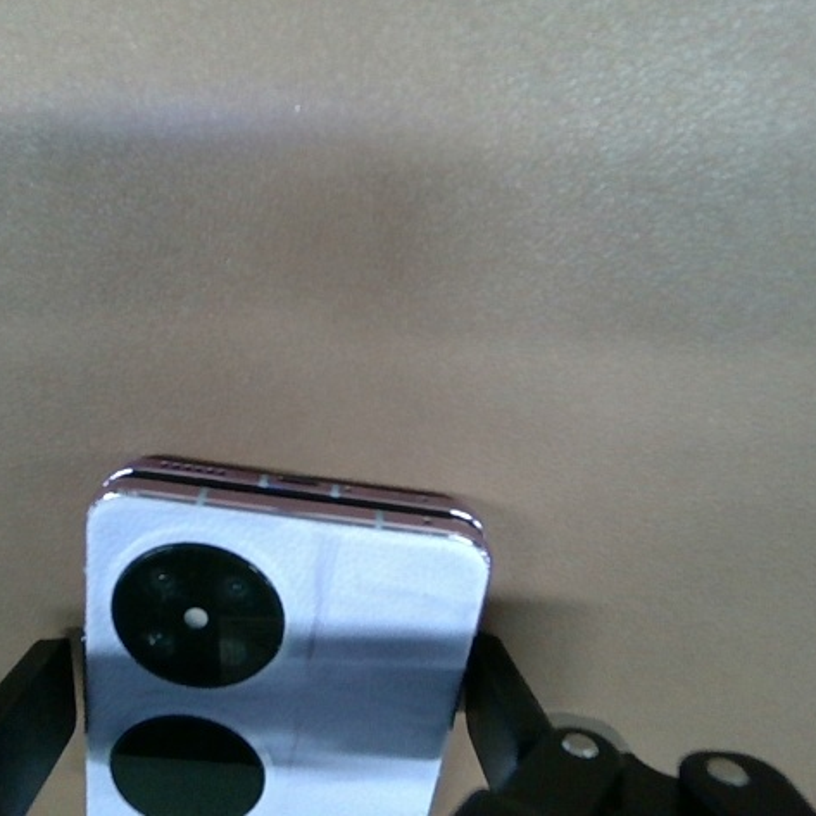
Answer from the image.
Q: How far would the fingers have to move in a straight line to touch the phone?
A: 41 millimeters
